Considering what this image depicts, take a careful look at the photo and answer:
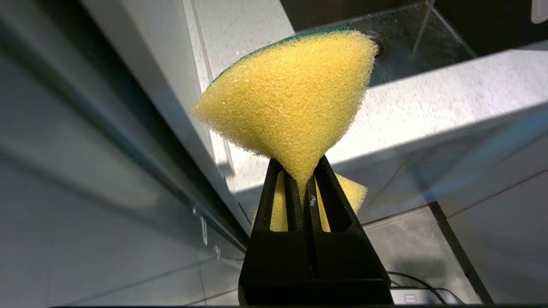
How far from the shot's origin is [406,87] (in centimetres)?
40.4

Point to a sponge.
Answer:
[291,94]

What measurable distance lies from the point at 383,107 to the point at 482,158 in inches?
14.85

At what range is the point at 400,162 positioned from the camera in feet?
1.49

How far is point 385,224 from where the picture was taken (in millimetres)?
1001

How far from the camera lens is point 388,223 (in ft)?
3.29

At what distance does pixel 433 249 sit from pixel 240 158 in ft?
2.92

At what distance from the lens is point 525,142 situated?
594 mm

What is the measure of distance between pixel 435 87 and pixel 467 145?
0.15 metres

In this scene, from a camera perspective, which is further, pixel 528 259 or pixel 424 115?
pixel 528 259

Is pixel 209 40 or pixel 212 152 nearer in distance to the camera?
pixel 212 152

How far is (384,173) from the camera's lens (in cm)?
47.6

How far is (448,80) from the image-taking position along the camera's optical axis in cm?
40.7

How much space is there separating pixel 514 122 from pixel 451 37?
42.7cm

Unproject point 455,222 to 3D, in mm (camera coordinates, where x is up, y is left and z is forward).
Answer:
(-226, -629, 972)

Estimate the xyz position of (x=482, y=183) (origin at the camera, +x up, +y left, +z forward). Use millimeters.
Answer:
(-75, -601, 808)

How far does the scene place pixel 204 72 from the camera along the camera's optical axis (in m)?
0.38

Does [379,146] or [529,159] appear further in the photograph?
[529,159]
